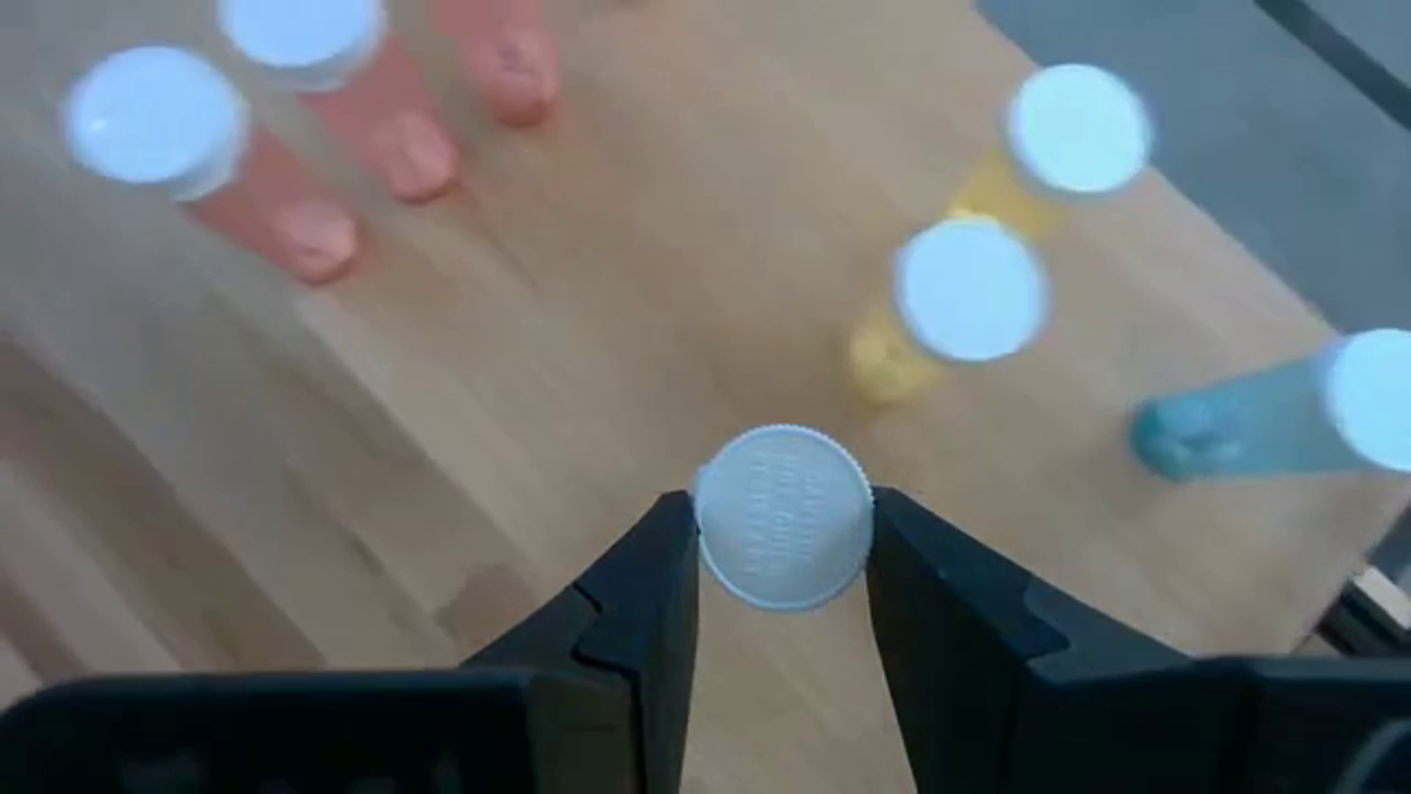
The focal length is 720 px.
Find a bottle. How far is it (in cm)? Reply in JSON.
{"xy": [164, 131], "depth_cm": 12.6}
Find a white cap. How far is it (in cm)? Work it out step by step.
Location: (781, 486)
Opposite edges: (783, 426), (783, 609)
Apparent size = 609 - 426 = 183 px
Physical size ≈ 2.5 cm
Distance = focal length · physical size / apparent size = 720 · 2.5 / 183 = 9.8 cm
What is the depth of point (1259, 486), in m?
0.187
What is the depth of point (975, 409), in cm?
18.8
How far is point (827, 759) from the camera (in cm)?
17.1
